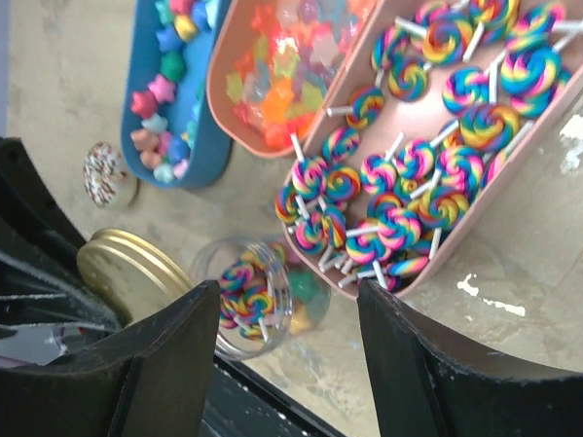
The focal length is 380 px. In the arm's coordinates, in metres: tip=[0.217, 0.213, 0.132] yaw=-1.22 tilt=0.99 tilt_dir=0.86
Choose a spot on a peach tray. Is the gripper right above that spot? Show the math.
Peach tray: pixel (422, 117)
Going straight down, the gripper lands at: (373, 264)
Offset right in the image ≈ 0.016 m
Offset up in the image ≈ 0.086 m
Image right, in the arm's axes = (cos(yaw), sin(yaw)) = (cos(-1.22), sin(-1.22)) = (0.344, -0.939)
Image up, in the arm's axes = (-sin(yaw), cos(yaw)) = (0.939, 0.344)
Move = offset right × image right + offset up × image up = 0.016 × (0.344, -0.939) + 0.086 × (0.939, 0.344) = (0.086, 0.015) m
Goal = tip + move = (0.217, 0.213) + (0.086, 0.015) = (0.303, 0.228) m
Distance to move = √(0.086² + 0.015²) = 0.087 m
Lined up (within 0.02 m)? 0.087 ≥ 0.02, so no
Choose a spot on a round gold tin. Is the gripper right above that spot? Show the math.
Round gold tin: pixel (137, 279)
Going straight down, the gripper lands at: (373, 264)
Offset right in the image ≈ -0.083 m
Offset up in the image ≈ -0.004 m
Image right, in the arm's axes = (cos(yaw), sin(yaw)) = (cos(-1.22), sin(-1.22)) = (0.344, -0.939)
Image up, in the arm's axes = (-sin(yaw), cos(yaw)) = (0.939, 0.344)
Move = offset right × image right + offset up × image up = -0.083 × (0.344, -0.939) + (-0.004) × (0.939, 0.344) = (-0.032, 0.077) m
Goal = tip + move = (0.217, 0.213) + (-0.032, 0.077) = (0.185, 0.290) m
Distance to move = √((-0.032)² + 0.077²) = 0.083 m
Lined up (within 0.02 m)? 0.083 ≥ 0.02, so no
